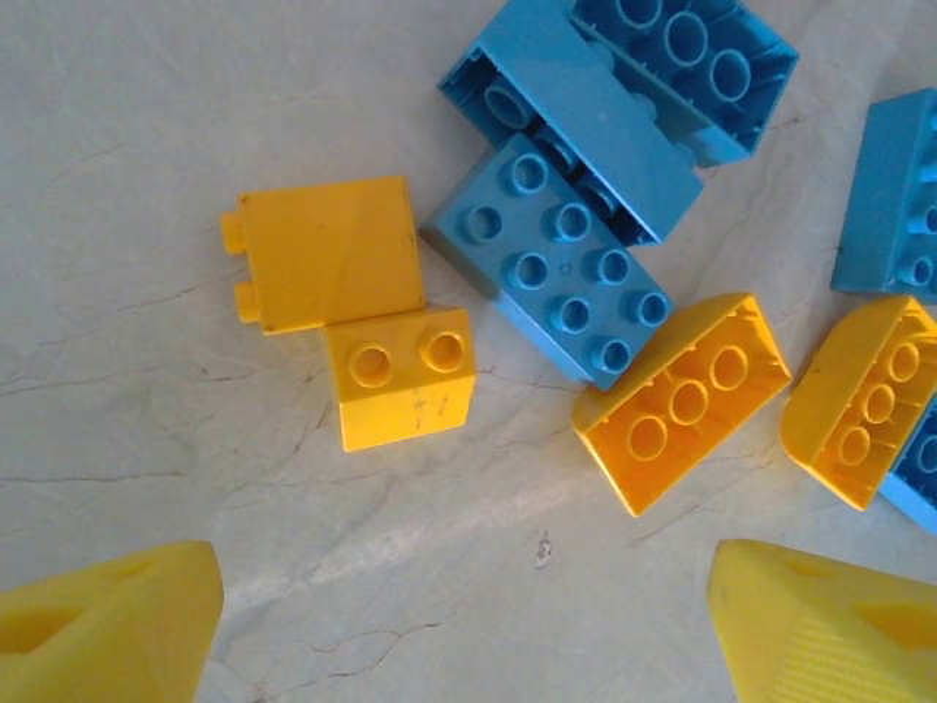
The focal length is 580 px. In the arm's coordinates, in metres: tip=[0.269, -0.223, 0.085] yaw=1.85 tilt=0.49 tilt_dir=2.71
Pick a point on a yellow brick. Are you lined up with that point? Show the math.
Yellow brick: at (401, 366)
Going straight down, the gripper lands at: (381, 463)
Offset right in the picture ≈ -0.001 m
Offset up in the picture ≈ 0.029 m
Picture right, in the arm's axes = (cos(yaw), sin(yaw)) = (cos(1.85), sin(1.85)) = (-0.276, 0.961)
Picture up, in the arm's axes = (-sin(yaw), cos(yaw)) = (-0.961, -0.276)
Move = offset right × picture right + offset up × picture up = -0.001 × (-0.276, 0.961) + 0.029 × (-0.961, -0.276) = (-0.028, -0.009) m
New position = tip + move = (0.269, -0.223) + (-0.028, -0.009) = (0.241, -0.232) m
Distance to move = √((-0.028)² + (-0.009)²) = 0.029 m
Lined up (within 0.02 m)? 0.029 ≥ 0.02, so no
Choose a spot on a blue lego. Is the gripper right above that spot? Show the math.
Blue lego: at (889, 230)
Going straight down, the gripper lands at: (381, 463)
Offset right in the picture ≈ 0.160 m
Offset up in the picture ≈ 0.064 m
Picture right, in the arm's axes = (cos(yaw), sin(yaw)) = (cos(1.85), sin(1.85)) = (-0.276, 0.961)
Picture up, in the arm's axes = (-sin(yaw), cos(yaw)) = (-0.961, -0.276)
Move = offset right × picture right + offset up × picture up = 0.160 × (-0.276, 0.961) + 0.064 × (-0.961, -0.276) = (-0.106, 0.136) m
New position = tip + move = (0.269, -0.223) + (-0.106, 0.136) = (0.163, -0.087) m
Distance to move = √((-0.106)² + 0.136²) = 0.172 m
Lined up (within 0.02 m)? 0.172 ≥ 0.02, so no
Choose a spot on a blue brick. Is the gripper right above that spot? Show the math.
Blue brick: at (532, 79)
Going straight down, the gripper lands at: (381, 463)
Offset right in the picture ≈ 0.028 m
Offset up in the picture ≈ 0.091 m
Picture right, in the arm's axes = (cos(yaw), sin(yaw)) = (cos(1.85), sin(1.85)) = (-0.276, 0.961)
Picture up, in the arm's axes = (-sin(yaw), cos(yaw)) = (-0.961, -0.276)
Move = offset right × picture right + offset up × picture up = 0.028 × (-0.276, 0.961) + 0.091 × (-0.961, -0.276) = (-0.095, 0.002) m
New position = tip + move = (0.269, -0.223) + (-0.095, 0.002) = (0.174, -0.221) m
Distance to move = √((-0.095)² + 0.002²) = 0.095 m
Lined up (within 0.02 m)? 0.095 ≥ 0.02, so no
